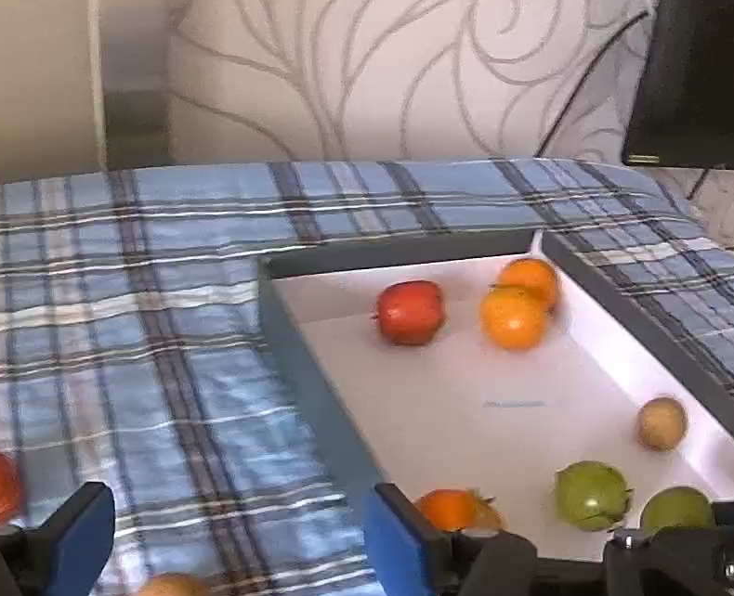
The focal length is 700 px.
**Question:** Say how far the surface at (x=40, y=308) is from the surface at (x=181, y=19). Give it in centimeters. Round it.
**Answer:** approximately 30 cm

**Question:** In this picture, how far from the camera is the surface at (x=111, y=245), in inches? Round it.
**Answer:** approximately 15 in

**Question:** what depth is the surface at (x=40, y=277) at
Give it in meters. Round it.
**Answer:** approximately 0.35 m

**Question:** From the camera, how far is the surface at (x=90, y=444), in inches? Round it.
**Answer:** approximately 11 in

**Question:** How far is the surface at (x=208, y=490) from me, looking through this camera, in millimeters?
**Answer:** approximately 258 mm

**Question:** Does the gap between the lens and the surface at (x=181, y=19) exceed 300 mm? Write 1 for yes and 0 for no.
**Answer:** 1

